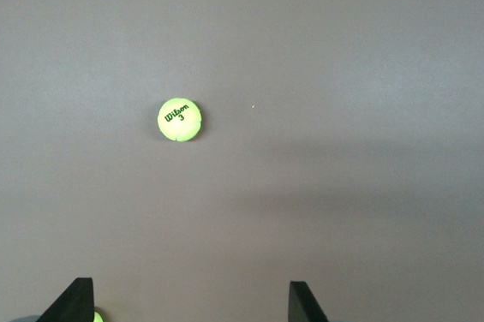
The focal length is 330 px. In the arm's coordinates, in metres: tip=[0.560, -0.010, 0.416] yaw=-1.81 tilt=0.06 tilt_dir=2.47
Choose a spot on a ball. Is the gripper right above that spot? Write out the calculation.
Ball: pixel (180, 119)
Spot straight below the gripper: (212, 176)
Offset right in the picture ~ -0.046 m
Offset up in the picture ~ 0.098 m
Picture right, in the arm's axes = (cos(yaw), sin(yaw)) = (cos(-1.81), sin(-1.81)) = (-0.237, -0.972)
Picture up, in the arm's axes = (-sin(yaw), cos(yaw)) = (0.972, -0.237)
Move = offset right * picture right + offset up * picture up = -0.046 * (-0.237, -0.972) + 0.098 * (0.972, -0.237) = (0.106, 0.021) m
Goal = tip + move = (0.560, -0.010) + (0.106, 0.021) = (0.666, 0.011) m
Length of the move = sqrt(0.106**2 + 0.021**2) = 0.108 m
Lined up (within 0.02 m)? 0.108 >= 0.02, so no
